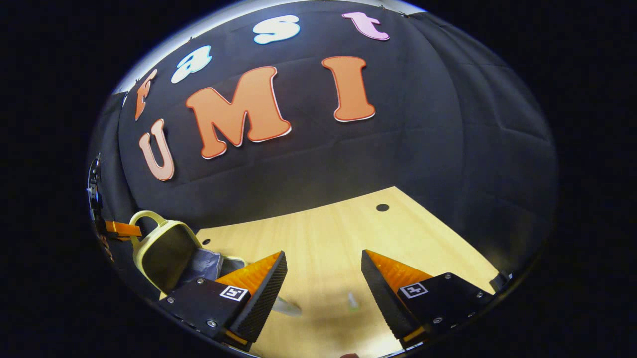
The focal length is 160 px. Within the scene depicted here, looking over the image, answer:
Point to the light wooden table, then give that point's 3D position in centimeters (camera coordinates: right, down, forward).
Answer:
[338,233], at (6.4, 19.2, 50.9)

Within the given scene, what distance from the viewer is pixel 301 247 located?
18.98 inches

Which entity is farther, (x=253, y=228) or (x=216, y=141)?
(x=253, y=228)

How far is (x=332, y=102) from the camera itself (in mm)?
473

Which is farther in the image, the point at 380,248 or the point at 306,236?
the point at 306,236

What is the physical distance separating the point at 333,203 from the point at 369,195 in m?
0.17

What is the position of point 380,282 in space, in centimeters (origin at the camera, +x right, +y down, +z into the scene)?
(4.3, 7.9, 8.5)

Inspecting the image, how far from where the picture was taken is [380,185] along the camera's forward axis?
0.68 m

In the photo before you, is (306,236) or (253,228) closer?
(306,236)

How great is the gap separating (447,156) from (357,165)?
1.443ft

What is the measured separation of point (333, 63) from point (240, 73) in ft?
1.05

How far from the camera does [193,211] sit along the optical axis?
59.0 centimetres

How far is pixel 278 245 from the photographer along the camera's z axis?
0.51m

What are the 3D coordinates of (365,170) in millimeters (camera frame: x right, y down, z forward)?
(185, -58, 627)

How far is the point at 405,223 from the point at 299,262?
368mm

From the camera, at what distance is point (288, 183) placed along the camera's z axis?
0.61 metres

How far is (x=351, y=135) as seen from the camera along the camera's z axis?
0.54 metres

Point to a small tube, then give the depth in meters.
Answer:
(352, 301), 0.264 meters

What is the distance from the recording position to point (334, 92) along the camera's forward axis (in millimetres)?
455

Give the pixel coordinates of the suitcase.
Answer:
(159, 253)
